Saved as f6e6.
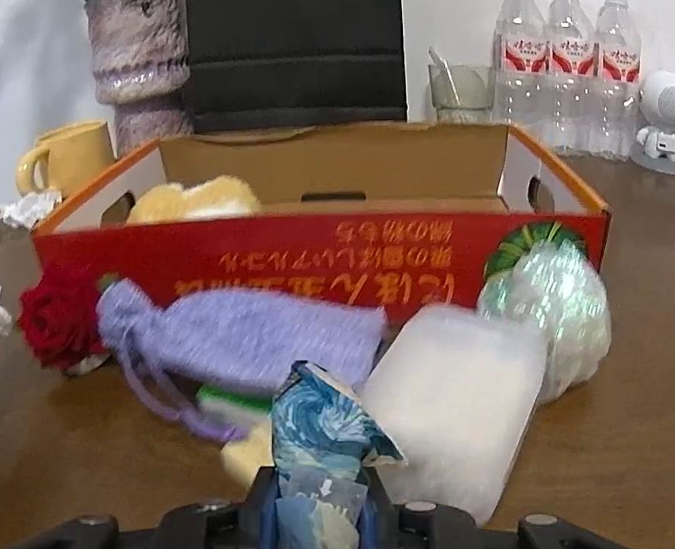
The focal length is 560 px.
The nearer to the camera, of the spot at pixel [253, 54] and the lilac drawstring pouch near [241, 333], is the lilac drawstring pouch near [241, 333].
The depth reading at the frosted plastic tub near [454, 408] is 19.3 cm.
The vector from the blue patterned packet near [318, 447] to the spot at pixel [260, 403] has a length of 10.2 cm.
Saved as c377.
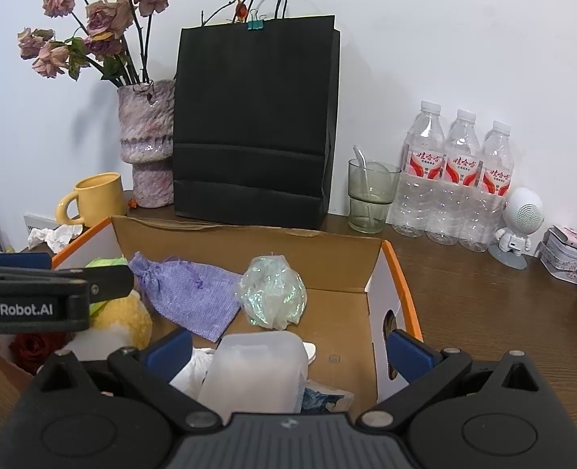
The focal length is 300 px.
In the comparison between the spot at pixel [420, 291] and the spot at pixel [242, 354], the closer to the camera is the spot at pixel [242, 354].
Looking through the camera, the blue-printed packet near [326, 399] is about 18.8 cm away.
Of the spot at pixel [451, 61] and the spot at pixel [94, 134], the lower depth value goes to the spot at pixel [451, 61].
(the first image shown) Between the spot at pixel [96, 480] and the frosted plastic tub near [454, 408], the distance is 15.5 cm.
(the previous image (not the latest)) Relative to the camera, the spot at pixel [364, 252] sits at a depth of 29.1 cm.
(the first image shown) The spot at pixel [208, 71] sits 63.1 cm from the camera.
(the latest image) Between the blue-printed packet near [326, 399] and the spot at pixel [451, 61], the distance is 51.0 cm.
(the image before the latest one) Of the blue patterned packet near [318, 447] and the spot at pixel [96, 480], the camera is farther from the spot at pixel [96, 480].
